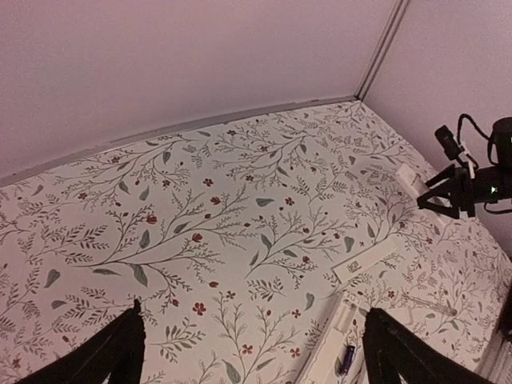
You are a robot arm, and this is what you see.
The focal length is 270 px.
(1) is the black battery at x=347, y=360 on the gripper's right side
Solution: yes
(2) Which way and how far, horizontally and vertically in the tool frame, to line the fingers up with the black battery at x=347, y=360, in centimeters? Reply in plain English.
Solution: To line the gripper up with the black battery at x=347, y=360 in its own frame, it should move 12.4cm to the right and 24.8cm down.
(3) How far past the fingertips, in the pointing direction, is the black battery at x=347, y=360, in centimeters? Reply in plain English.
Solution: Along where the gripper points, the separation between its tips and the black battery at x=347, y=360 is 11.0cm.
